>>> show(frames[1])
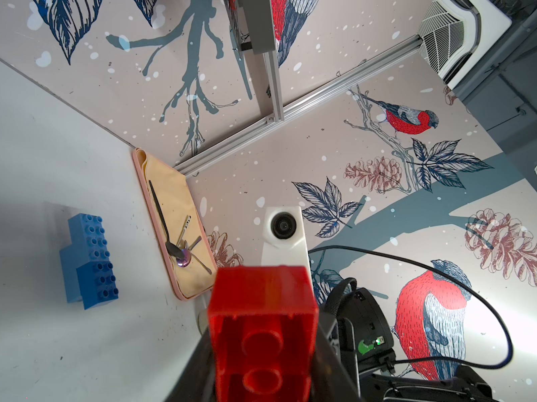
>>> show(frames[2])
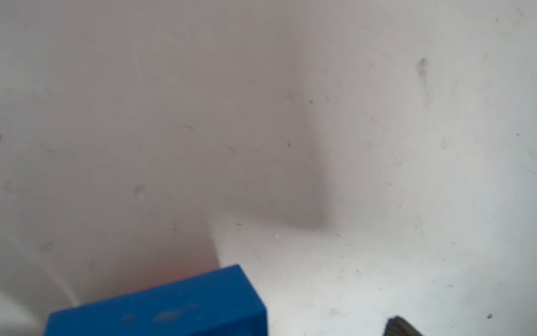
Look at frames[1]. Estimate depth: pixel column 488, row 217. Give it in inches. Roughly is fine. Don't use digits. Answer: Twenty-six inches.
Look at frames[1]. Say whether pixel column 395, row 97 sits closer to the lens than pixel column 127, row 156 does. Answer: No.
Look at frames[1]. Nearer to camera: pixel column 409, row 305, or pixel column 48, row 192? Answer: Pixel column 48, row 192.
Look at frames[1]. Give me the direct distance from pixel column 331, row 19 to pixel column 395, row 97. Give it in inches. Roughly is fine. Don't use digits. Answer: Thirteen inches.
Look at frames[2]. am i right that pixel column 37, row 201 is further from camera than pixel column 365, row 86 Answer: No.
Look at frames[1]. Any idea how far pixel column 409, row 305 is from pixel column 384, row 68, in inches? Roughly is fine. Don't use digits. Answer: Twenty-eight inches.
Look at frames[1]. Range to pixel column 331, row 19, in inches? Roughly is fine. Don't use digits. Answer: Twenty-three inches.
